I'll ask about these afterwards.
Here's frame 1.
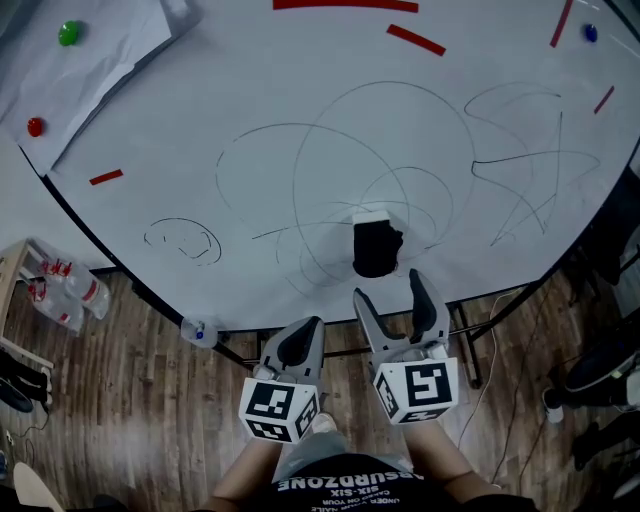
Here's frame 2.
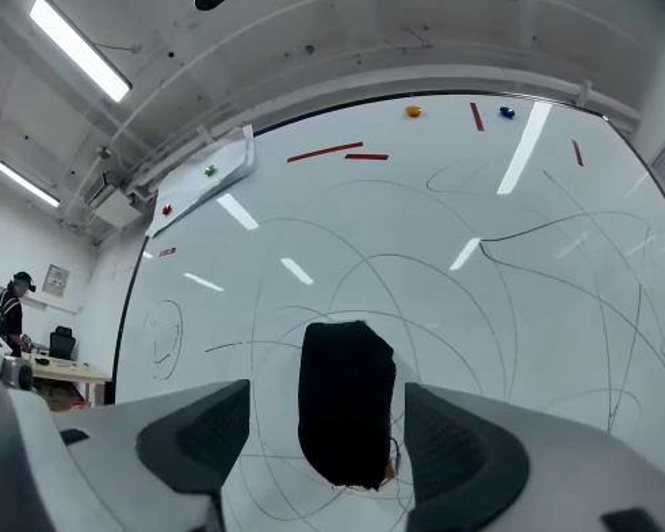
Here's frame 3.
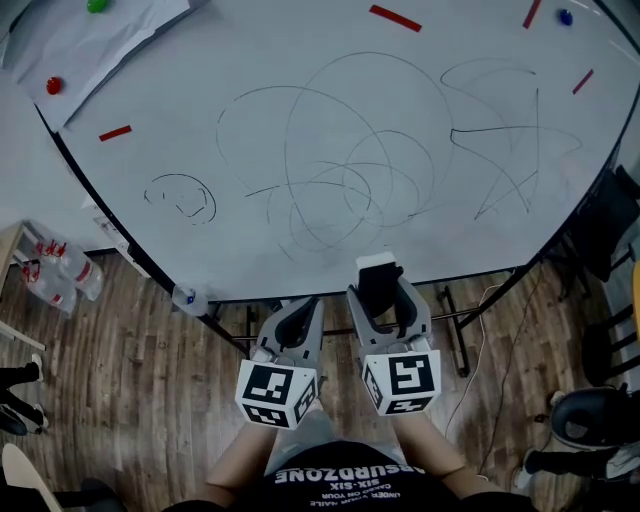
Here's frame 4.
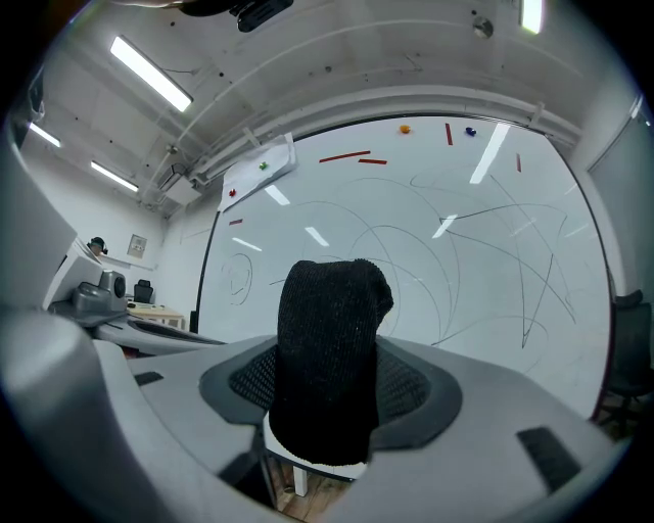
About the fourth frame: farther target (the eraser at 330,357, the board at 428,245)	The board
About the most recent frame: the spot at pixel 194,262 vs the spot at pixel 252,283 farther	The spot at pixel 194,262
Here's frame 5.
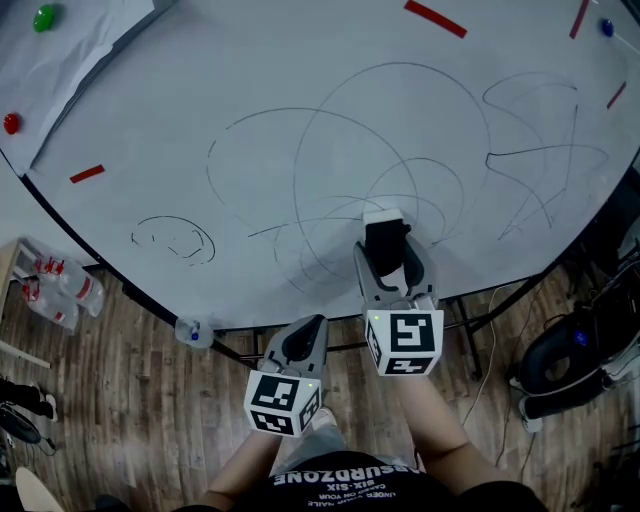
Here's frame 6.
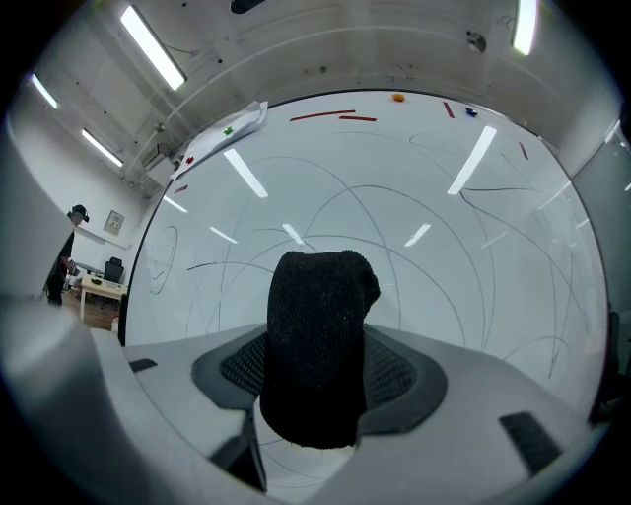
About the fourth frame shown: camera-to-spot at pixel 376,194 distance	28.2 cm
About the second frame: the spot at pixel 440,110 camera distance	30.5 cm
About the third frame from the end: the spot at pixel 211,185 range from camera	237.3 cm
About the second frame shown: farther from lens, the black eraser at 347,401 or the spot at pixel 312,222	The spot at pixel 312,222
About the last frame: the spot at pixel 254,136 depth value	25.5 cm
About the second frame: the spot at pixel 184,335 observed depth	24.2 cm
